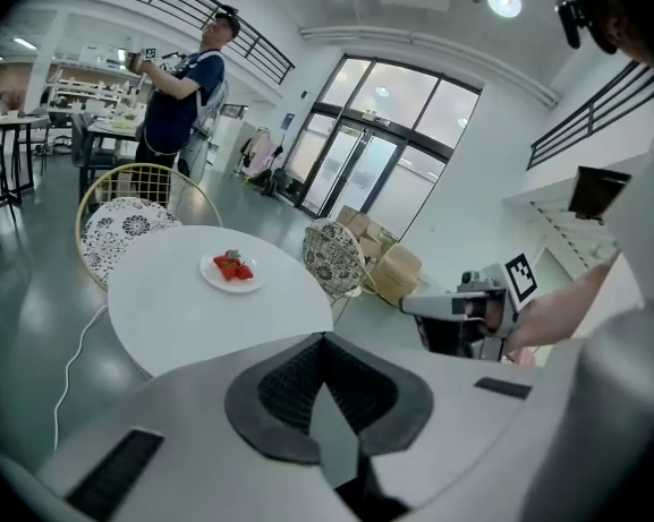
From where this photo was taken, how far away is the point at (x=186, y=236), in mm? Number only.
373
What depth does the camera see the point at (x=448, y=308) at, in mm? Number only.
175
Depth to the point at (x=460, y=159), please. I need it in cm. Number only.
249.4
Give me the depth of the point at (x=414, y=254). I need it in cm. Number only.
285.5
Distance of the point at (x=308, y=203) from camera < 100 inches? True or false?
false
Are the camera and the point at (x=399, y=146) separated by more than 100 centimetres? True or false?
true
